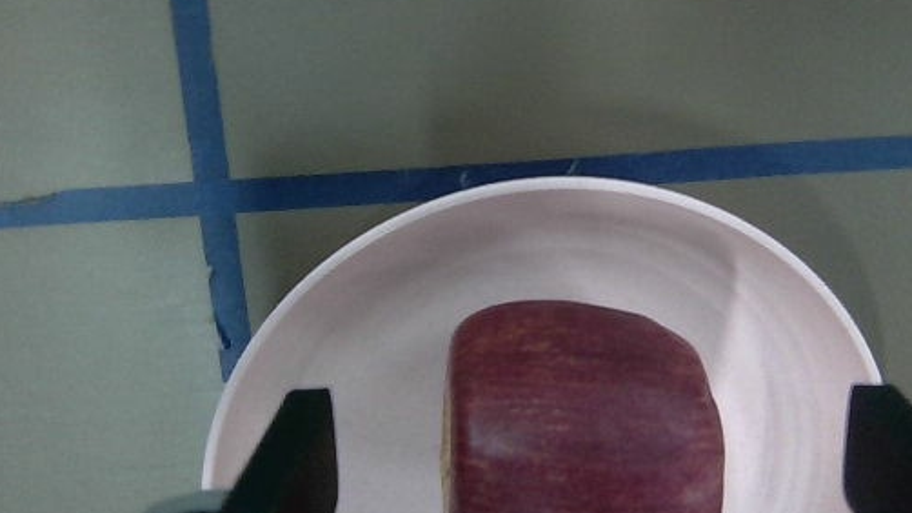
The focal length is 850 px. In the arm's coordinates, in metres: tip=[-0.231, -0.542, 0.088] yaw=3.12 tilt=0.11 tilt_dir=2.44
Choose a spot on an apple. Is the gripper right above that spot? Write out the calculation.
Apple: at (585, 461)
Spot straight below the gripper: (559, 299)
Offset right in the picture ≈ 0.002 m
Offset up in the picture ≈ -0.023 m
Picture right, in the arm's axes = (cos(yaw), sin(yaw)) = (cos(3.12), sin(3.12)) = (-1.000, 0.022)
Picture up, in the arm's axes = (-sin(yaw), cos(yaw)) = (-0.022, -1.000)
Move = offset right × picture right + offset up × picture up = 0.002 × (-1.000, 0.022) + (-0.023) × (-0.022, -1.000) = (-0.001, 0.023) m
Goal = tip + move = (-0.231, -0.542) + (-0.001, 0.023) = (-0.232, -0.519) m
Distance to move = √((-0.001)² + 0.023²) = 0.023 m
Lined up (within 0.02 m)? 0.023 ≥ 0.02, so no
